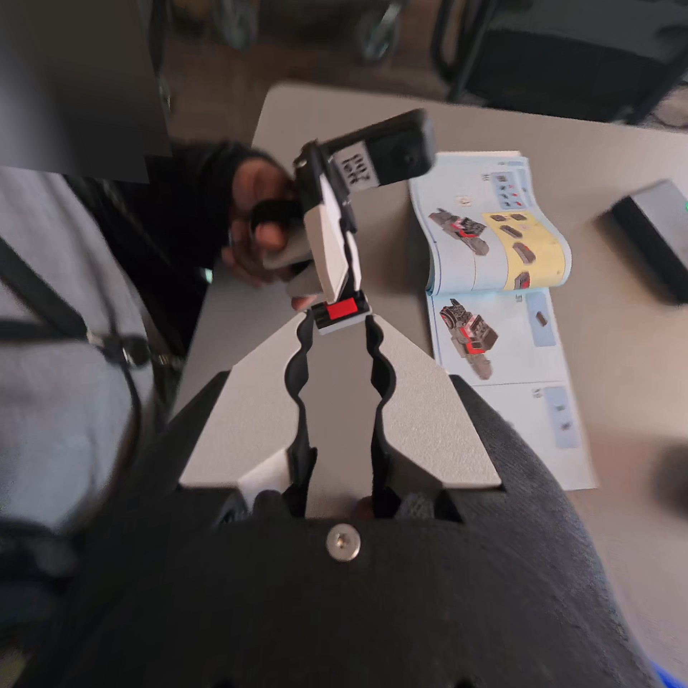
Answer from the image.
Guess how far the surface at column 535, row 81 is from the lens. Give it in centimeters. I'd estimate 72.8 centimetres.
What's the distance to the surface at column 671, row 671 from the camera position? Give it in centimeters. 22.0 centimetres or so.
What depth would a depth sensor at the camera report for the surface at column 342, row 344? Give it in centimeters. About 28.9 centimetres.
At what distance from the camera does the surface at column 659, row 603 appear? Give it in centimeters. That's 23.1 centimetres.
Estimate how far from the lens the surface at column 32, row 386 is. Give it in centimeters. It's about 19.0 centimetres away.
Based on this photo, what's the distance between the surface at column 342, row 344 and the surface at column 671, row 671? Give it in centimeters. 36.0 centimetres or so.
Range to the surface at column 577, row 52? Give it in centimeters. Around 65.9 centimetres.
